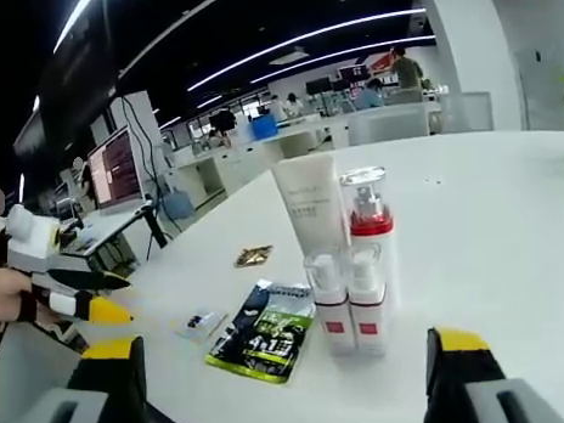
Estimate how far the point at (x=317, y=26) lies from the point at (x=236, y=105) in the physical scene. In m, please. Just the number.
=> 2.446
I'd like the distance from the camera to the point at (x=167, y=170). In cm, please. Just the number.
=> 356.8
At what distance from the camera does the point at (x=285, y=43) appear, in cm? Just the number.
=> 408.7
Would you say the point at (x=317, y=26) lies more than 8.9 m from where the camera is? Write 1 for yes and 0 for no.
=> 0
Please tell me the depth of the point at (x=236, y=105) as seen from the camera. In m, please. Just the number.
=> 5.211
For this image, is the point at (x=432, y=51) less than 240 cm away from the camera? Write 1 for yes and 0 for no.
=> 0
